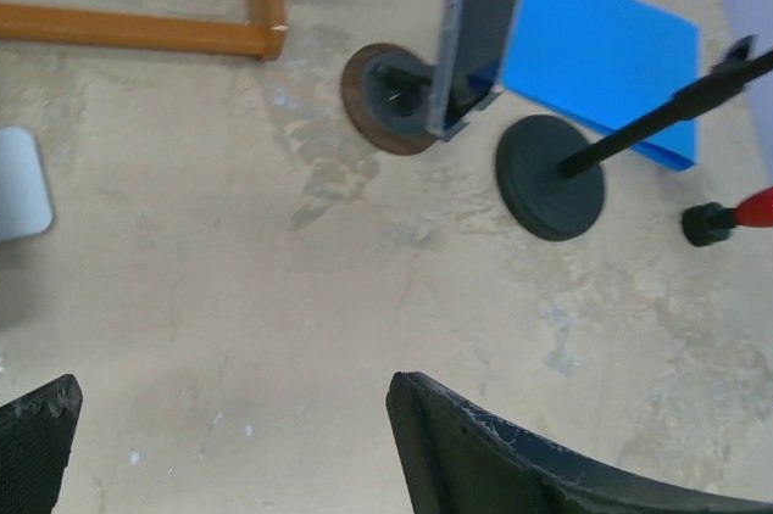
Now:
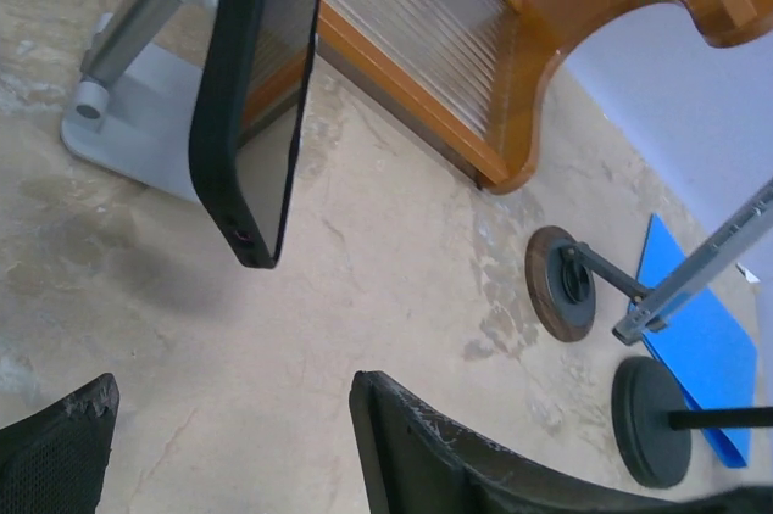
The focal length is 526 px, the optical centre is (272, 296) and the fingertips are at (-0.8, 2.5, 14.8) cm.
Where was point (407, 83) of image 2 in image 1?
[110, 24]
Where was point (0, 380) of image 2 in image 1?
out of view
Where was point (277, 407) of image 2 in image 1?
[115, 356]
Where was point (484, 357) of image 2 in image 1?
[318, 216]
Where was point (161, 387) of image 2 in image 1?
[12, 388]
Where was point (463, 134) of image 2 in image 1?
[198, 32]
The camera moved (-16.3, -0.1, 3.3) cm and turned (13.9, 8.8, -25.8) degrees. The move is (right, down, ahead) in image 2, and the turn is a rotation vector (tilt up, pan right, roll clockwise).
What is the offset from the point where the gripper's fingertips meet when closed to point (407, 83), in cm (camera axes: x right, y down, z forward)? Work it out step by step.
In image 1: (110, 24)
Lens distortion: small
Without the rotation = (110, 24) rotated by (-13.9, -8.8, 25.8) degrees = (143, 103)
Shift in x = 143 - 407 = -264 px
Pixels from centre = 143 - 272 = -129 px
Depth = (focal length * move right - pixels from centre * move ahead) / shift = (526 * (-16.3) - (-129) * 3.3) / (-264) = (-8573.8 - (-425.7)) / (-264) = -8148.1 / (-264) = 30.9 cm
Right of the camera ~ 8.0 cm
Down from the camera ~ -12.6 cm
From the fingertips = (right, down, depth) - fingertips = (8.0, -12.6, 30.9) - (-0.8, 2.5, 14.8) = (8.8, -15.1, 16.1) cm
Between the fingers? no
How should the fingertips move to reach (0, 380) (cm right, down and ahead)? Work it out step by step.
In image 1: out of view, so can't triangulate
Depth ~ 18.6 cm
Right of the camera = (x - centre x) * depth / focal length = (0 - 272) * 18.6 / 526 = -9.6 cm
Down from the camera = (y - centre y) * depth / focal length = (380 - 296) * 18.6 / 526 = 3.0 cm
From the fingertips = (right, down, depth) - fingertips = (-9.6, 3.0, 18.6) - (-0.8, 2.5, 14.8) = (-8.8, 0.5, 3.8) cm
Between the fingers? no
